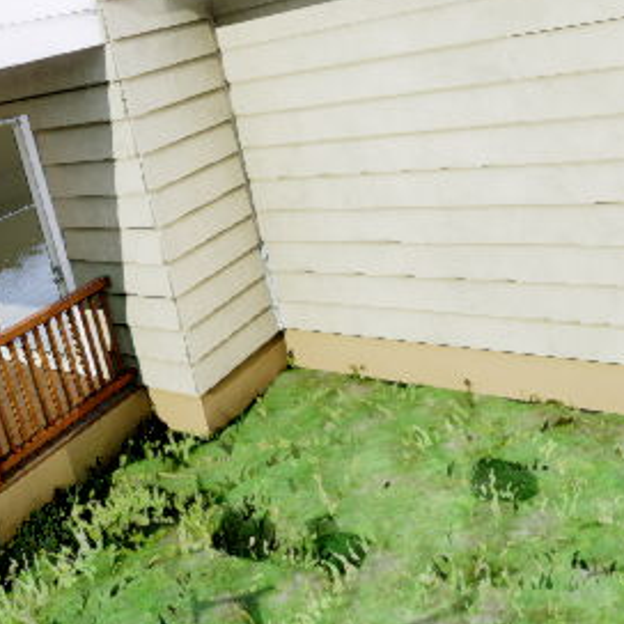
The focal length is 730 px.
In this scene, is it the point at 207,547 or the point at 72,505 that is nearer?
the point at 207,547

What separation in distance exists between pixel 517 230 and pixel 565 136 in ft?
2.13

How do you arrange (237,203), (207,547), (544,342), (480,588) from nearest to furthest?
(480,588), (207,547), (544,342), (237,203)

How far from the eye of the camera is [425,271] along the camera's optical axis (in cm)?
518

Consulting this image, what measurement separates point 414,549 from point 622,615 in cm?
94

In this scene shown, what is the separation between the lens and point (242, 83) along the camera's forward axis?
17.1 ft

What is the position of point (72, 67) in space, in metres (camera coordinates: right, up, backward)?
(-1.58, 1.61, -4.48)

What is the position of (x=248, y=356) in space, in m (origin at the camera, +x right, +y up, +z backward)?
(-0.52, -0.31, -5.72)

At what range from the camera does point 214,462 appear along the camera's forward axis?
5.12 meters

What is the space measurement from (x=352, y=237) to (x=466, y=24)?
1.66 metres

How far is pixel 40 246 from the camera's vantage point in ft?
32.3

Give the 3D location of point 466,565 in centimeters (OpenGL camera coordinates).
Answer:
(71, -120, -404)

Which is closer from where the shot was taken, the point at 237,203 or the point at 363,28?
the point at 363,28

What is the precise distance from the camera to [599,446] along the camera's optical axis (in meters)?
4.75

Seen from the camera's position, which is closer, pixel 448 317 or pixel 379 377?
pixel 448 317

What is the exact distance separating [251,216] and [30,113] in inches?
71.9

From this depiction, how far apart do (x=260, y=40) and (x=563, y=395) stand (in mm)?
3051

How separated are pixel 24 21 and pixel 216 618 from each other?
3329 mm

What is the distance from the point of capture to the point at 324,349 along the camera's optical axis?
597cm

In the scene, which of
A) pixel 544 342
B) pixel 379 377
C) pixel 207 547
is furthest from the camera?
pixel 379 377

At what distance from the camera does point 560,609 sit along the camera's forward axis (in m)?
3.75

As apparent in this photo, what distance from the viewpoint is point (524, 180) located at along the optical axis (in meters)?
4.58

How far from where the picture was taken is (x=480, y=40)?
169 inches
